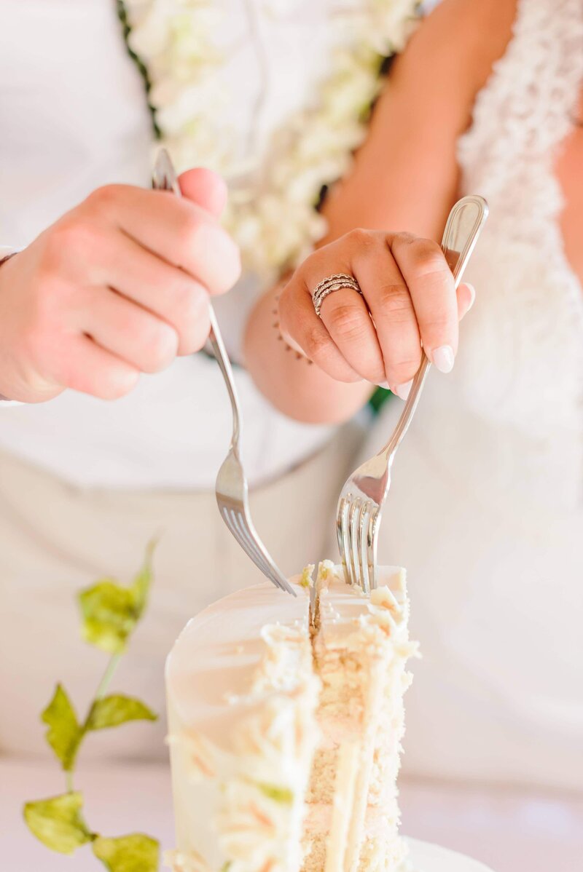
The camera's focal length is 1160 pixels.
Report the depth value at the silver fork at pixel (232, 462). In millimetres, please. Just the number.
436
what is distance of the point at (287, 660) to the camera
In millimetres, please. Just the number.
403
How far off is the point at (346, 668) from whoever took this picture, in millimetres? Just the number.
415
What's the distance from my viewpoint to the point at (256, 643), in millimetres? Just the number.
419
